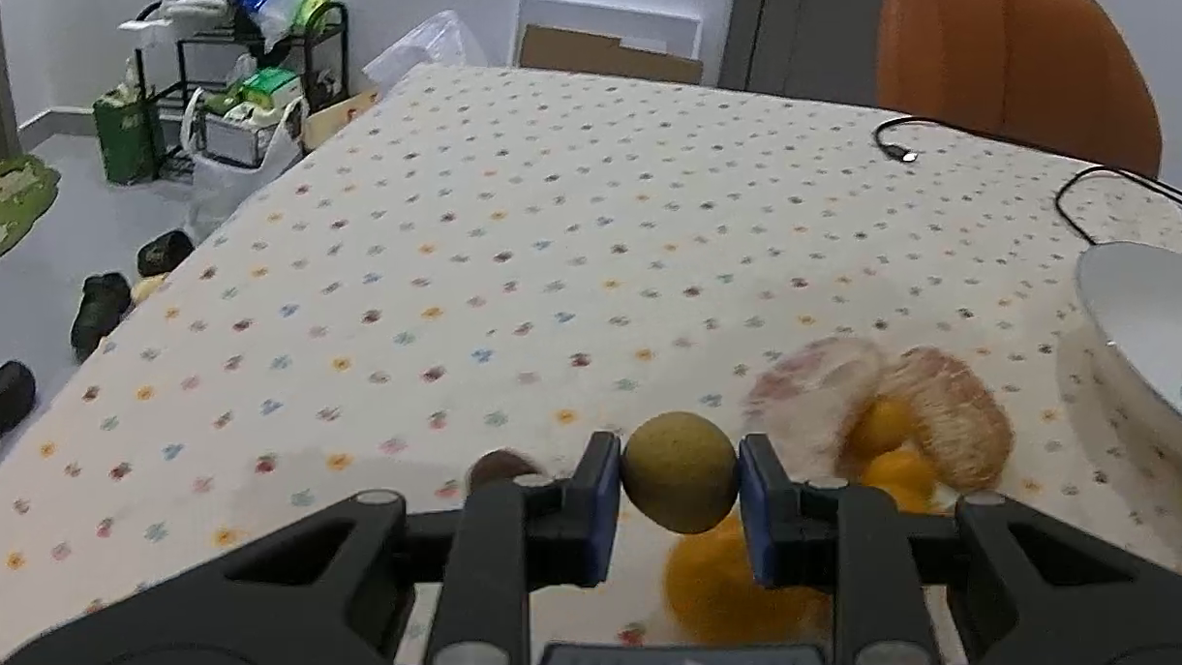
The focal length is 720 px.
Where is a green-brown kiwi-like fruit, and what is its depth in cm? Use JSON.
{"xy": [678, 484], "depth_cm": 13.2}
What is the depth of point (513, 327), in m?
0.28
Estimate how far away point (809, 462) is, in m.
0.22
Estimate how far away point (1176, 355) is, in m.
0.33
